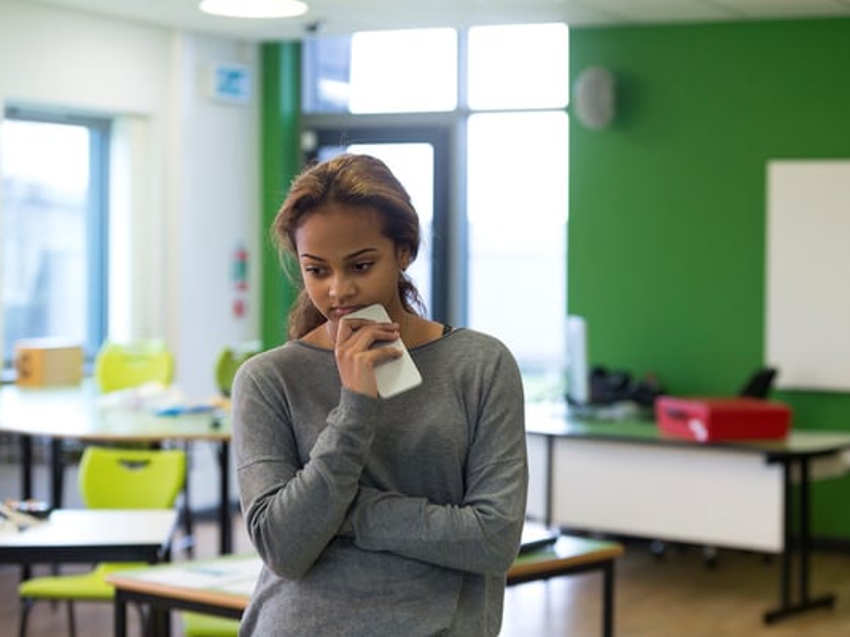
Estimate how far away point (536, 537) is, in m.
3.62
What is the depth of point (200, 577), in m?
3.34
